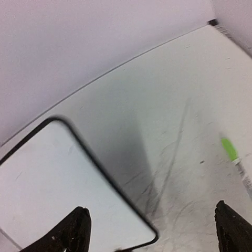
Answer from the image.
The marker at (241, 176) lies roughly 20.0 cm from the fingertips.
